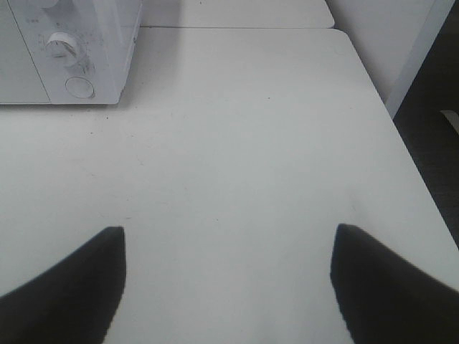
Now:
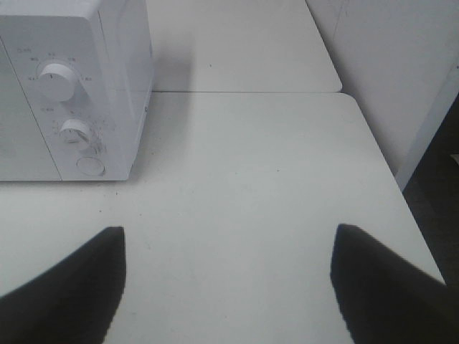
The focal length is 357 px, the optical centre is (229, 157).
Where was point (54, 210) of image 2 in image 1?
[44, 132]
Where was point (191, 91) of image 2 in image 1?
[181, 26]
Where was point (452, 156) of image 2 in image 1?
[442, 112]
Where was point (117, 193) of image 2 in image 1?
[107, 118]
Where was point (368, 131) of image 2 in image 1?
[360, 63]
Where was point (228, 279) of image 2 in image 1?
[219, 191]
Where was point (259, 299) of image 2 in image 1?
[249, 208]
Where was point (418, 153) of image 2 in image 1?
[408, 80]
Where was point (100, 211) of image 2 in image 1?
[91, 134]
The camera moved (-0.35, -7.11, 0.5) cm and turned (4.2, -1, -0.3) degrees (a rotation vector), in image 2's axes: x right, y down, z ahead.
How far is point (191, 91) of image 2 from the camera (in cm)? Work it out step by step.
Same point in image 1: (181, 26)
Lens distortion: small
With the camera's turn undone = (181, 26) rotated by (-4.2, 1, 0.3) degrees = (189, 55)
Disparity in y = 55 - 91 = -36 px
Pixels from centre = 55 - 157 = -102 px
Depth = (focal length * move down - pixels from centre * move ahead) / disparity = (357 * (-7.11) - (-102) * 0.5) / (-36) = (-2538.27 - (-51)) / (-36) = -2487.27 / (-36) = 69.1 cm
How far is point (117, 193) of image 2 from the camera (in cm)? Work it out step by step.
Same point in image 1: (107, 118)
Lens distortion: small
With the camera's turn undone = (107, 118) rotated by (-4.2, 1, 0.3) degrees = (115, 144)
Disparity in y = 144 - 193 = -49 px
Pixels from centre = 144 - 157 = -13 px
Depth = (focal length * move down - pixels from centre * move ahead) / disparity = (357 * (-7.11) - (-13) * 0.5) / (-49) = (-2538.27 - (-6.5)) / (-49) = -2531.77 / (-49) = 51.7 cm
